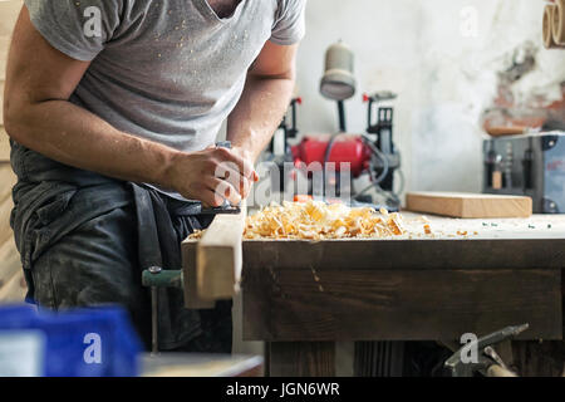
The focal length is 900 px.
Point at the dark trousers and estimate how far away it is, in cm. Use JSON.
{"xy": [107, 249], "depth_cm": 218.1}
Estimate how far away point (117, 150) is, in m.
2.09
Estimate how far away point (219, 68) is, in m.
2.34
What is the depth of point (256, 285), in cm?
185.8
